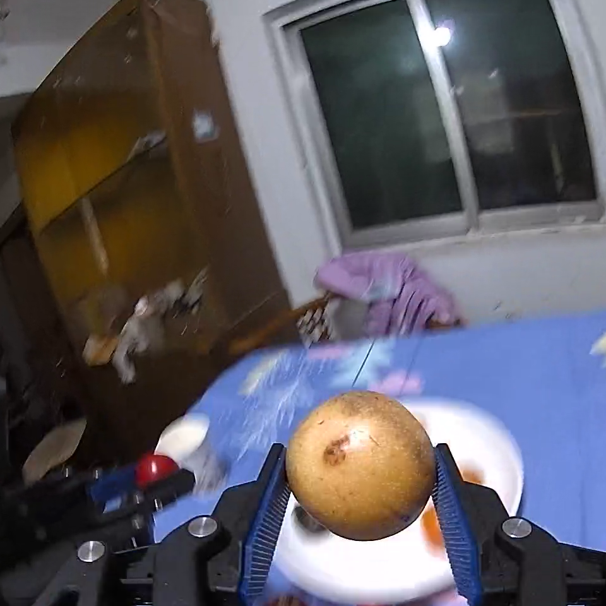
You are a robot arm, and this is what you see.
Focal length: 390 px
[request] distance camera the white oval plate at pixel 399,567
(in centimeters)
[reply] roughly 29.9 cm
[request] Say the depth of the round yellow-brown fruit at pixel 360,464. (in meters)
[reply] roughly 0.097 m
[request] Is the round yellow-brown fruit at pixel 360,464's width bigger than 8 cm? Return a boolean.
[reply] false
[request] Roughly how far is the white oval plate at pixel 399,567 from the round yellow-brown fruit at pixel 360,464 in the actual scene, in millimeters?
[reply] roughly 256 mm
